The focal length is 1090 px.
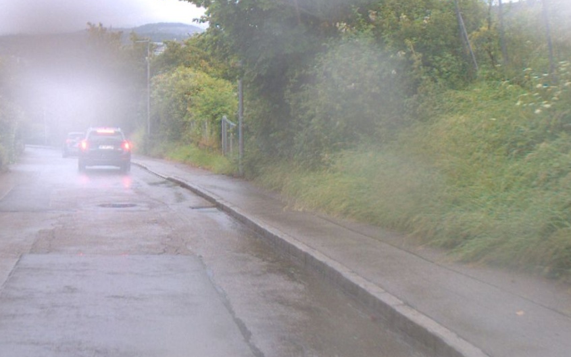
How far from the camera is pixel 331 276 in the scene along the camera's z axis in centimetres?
1086

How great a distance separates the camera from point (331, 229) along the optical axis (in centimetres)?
1398

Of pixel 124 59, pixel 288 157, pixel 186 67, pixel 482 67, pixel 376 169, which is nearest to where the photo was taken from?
pixel 376 169

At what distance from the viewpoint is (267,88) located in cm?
2464

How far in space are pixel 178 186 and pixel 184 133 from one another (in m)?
25.0

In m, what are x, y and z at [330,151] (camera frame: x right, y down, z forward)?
(0.80, -0.47, 20.05)

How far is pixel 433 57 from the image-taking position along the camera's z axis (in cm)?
1995

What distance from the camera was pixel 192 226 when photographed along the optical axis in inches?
643

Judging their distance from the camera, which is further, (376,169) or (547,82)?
(376,169)

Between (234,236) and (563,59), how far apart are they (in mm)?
5258

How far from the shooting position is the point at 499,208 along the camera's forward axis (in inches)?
454

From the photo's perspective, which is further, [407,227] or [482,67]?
[482,67]

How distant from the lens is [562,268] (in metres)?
9.51

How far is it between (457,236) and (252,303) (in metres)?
3.53

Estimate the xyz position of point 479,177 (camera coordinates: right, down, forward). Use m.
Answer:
(2.30, -0.02, 13.25)

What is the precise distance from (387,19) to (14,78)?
1904 centimetres

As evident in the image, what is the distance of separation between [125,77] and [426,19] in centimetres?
5842

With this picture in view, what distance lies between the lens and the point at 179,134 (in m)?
51.8

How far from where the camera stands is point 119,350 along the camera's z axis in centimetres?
721

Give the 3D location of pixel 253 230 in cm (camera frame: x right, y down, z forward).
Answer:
(-46, 70, 1563)

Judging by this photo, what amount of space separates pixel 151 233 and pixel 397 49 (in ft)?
24.0

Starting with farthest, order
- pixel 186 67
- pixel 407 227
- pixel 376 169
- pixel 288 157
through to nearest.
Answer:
pixel 186 67
pixel 288 157
pixel 376 169
pixel 407 227

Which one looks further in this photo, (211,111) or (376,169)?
(211,111)
